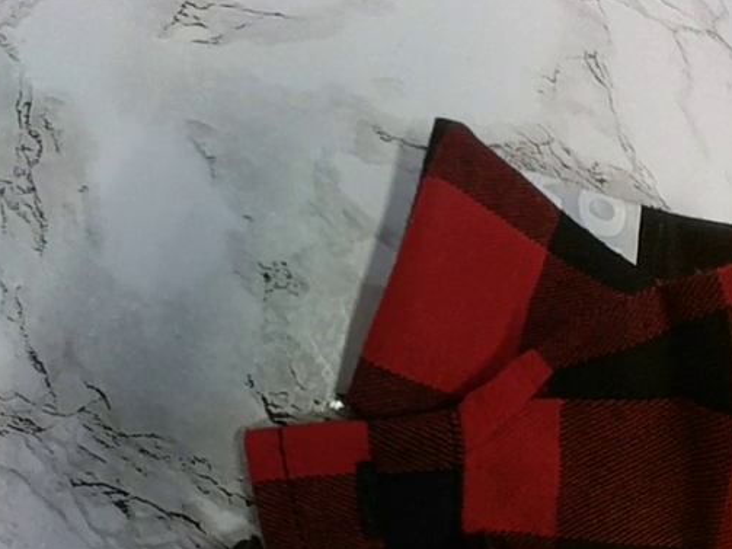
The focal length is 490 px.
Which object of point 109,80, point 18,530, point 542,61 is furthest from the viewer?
point 542,61

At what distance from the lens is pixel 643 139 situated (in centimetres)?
13.6

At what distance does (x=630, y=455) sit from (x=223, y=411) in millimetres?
84

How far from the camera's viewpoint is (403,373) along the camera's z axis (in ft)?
0.328

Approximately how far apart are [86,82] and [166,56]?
2.1cm

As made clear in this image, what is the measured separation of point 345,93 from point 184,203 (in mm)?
46

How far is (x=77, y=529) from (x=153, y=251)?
0.064m

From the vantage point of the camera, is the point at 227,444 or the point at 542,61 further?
the point at 542,61

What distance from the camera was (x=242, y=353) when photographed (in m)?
0.100

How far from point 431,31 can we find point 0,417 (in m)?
0.144

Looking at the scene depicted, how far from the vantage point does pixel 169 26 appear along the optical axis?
0.108m

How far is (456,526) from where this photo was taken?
0.090 m

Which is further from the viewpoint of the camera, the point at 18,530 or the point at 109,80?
the point at 109,80

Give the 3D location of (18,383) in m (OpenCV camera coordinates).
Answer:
(-0.076, 0.023, 0.087)

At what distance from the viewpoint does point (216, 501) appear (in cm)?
9.3

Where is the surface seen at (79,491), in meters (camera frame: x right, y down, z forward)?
(-0.062, 0.046, 0.086)

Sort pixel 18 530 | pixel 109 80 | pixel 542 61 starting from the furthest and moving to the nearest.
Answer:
pixel 542 61 → pixel 109 80 → pixel 18 530

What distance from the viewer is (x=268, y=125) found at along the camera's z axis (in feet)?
0.358

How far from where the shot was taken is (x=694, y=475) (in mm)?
75

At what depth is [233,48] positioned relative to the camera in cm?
11.1

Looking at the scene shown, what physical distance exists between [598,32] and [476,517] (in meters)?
0.152

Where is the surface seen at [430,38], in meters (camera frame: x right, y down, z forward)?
(0.017, -0.065, 0.123)

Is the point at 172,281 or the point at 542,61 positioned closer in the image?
the point at 172,281
